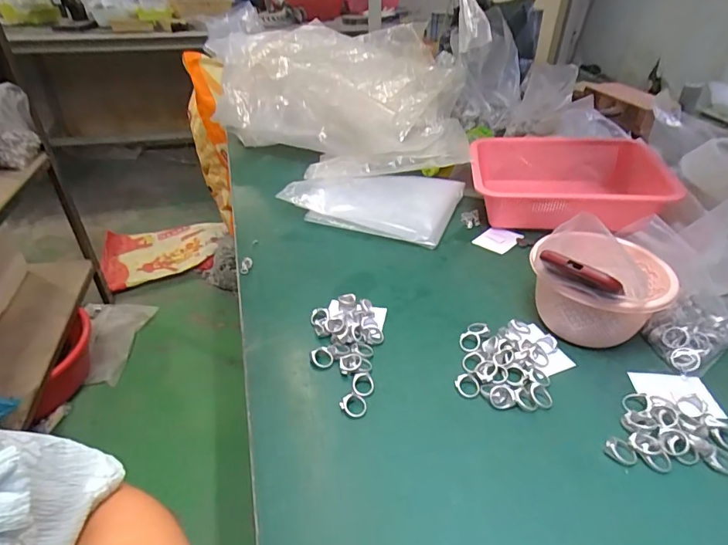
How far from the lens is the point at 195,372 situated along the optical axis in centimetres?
144.7

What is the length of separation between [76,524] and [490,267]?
1.804 feet

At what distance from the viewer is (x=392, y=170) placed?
2.623 feet

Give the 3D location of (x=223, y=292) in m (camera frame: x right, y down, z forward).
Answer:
(-0.539, 0.076, 1.764)

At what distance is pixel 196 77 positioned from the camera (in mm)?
1512

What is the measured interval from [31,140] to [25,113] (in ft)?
0.309

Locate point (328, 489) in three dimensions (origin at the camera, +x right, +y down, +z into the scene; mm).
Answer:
(-30, 184, 390)

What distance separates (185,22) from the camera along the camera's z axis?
2360 millimetres

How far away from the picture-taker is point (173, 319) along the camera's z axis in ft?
5.411

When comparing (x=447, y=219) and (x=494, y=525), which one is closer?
(x=494, y=525)

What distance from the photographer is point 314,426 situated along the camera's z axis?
437 millimetres

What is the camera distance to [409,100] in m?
0.895

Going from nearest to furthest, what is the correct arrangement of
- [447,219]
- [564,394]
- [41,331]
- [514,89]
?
[564,394] < [447,219] < [514,89] < [41,331]

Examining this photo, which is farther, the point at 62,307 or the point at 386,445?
the point at 62,307

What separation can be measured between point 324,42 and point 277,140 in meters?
0.276

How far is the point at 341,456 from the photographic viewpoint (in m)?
0.413

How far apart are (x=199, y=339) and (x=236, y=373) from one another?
0.805 ft

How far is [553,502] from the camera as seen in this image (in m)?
0.379

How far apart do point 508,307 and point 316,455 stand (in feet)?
0.996

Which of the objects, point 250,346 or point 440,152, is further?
point 440,152

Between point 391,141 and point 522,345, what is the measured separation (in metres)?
0.466

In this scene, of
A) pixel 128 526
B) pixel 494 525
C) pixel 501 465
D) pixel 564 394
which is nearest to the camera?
pixel 128 526

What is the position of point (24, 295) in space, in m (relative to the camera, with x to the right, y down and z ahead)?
(-1.084, 0.073, 1.465)
